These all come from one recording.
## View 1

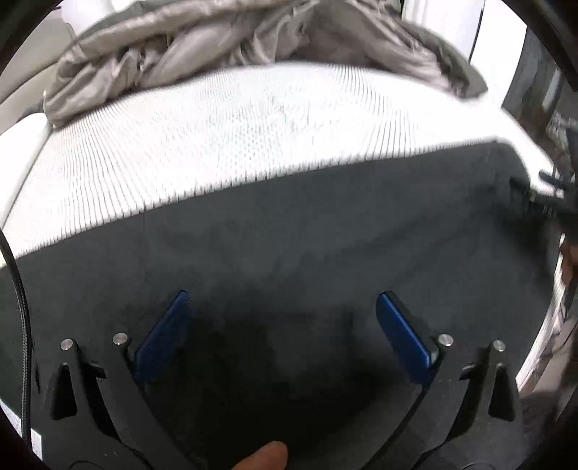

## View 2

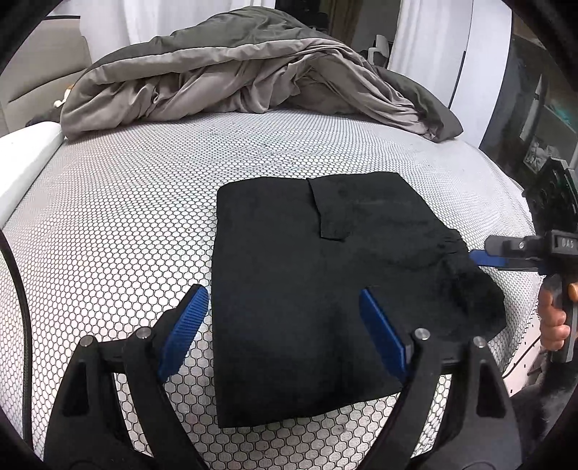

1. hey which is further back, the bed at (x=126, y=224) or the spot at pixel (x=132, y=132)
the spot at pixel (x=132, y=132)
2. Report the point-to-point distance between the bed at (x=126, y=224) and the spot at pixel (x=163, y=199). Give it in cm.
~7.0 centimetres
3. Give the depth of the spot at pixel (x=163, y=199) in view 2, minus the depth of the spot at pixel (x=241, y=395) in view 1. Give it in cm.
18.9 centimetres
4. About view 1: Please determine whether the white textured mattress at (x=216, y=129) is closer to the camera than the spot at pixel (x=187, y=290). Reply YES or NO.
NO
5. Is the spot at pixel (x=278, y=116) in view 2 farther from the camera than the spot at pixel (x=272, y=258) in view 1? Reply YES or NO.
YES
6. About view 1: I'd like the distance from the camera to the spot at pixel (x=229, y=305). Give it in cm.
~15.2 centimetres
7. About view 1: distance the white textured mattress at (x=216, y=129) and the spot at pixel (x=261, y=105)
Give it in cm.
~10.8 centimetres
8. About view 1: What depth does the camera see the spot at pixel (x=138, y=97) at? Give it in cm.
~37.9 centimetres
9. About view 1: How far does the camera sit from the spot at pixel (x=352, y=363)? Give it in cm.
~12.7 centimetres
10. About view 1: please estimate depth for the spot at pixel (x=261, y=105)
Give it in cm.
~35.6 centimetres
